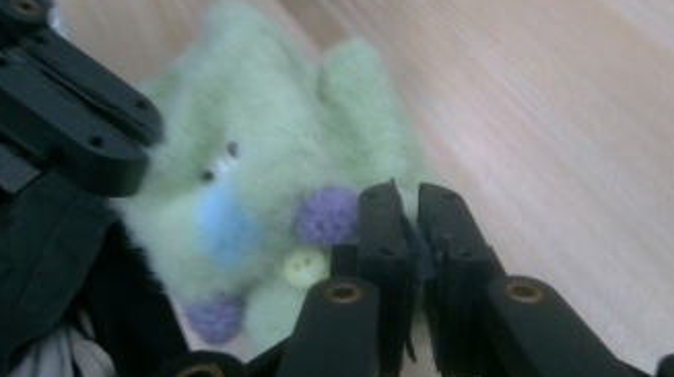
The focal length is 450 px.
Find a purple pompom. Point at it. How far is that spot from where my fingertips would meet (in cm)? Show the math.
Where the fingertips would meet: pixel (399, 215), depth ≈ 11.2 cm
Purple pompom: pixel (326, 217), depth ≈ 9.3 cm
Forward = object depth - fingertip depth = 9.3 - 11.2 = -1.9 cm
Right of the fingertips ≈ -1.7 cm
Down from the fingertips ≈ -0.1 cm
Distance = sqrt(forward^2 + right^2 + down^2) = sqrt((-1.9)^2 + (-1.7)^2 + (-0.1)^2) = 2.6 cm
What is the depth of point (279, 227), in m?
0.093
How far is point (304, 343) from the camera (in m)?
0.058
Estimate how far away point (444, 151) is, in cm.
15.6
